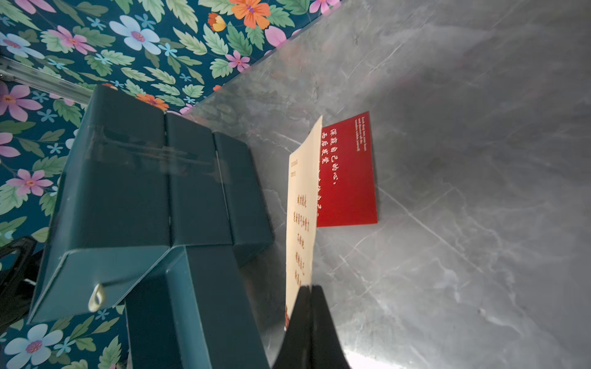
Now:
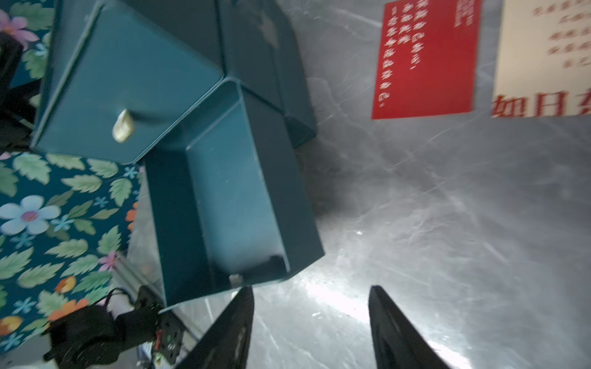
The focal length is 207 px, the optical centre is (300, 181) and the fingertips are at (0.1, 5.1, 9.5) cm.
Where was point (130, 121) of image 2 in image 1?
[102, 289]
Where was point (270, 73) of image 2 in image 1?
[219, 212]
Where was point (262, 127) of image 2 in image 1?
[207, 272]
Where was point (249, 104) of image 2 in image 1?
[193, 258]
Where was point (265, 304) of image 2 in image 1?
out of view
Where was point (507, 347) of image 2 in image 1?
out of view
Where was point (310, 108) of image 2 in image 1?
[267, 217]
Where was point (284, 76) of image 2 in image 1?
[236, 205]
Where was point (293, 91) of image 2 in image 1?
[245, 214]
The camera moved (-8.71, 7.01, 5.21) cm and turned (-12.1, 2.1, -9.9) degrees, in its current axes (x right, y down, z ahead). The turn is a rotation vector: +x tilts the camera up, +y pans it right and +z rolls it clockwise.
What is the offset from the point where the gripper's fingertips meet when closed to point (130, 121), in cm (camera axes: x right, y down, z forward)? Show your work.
Match in image 1: (102, 289)
Lens distortion: small, but non-square pixels can throw off triangulation
Depth ≈ 16.5 cm
Right of the camera ≈ -13.6 cm
Down from the camera ≈ -4.5 cm
From the fingertips = (right, down, depth) − fingertips = (-13.6, -4.5, 16.5) − (0.1, 5.1, 9.5) = (-13.7, -9.6, 7.0) cm
If I closed now, would that point be between the fingertips? no
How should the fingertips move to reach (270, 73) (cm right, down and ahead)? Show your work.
Match in image 1: (219, 212)
Lens distortion: small, but non-square pixels can throw off triangulation
Depth ≈ 22.1 cm
Right of the camera ≈ -3.3 cm
Down from the camera ≈ -10.8 cm
From the fingertips = (right, down, depth) − fingertips = (-3.3, -10.8, 22.1) − (0.1, 5.1, 9.5) = (-3.4, -15.9, 12.6) cm
If I closed now, would that point be between the fingertips? no
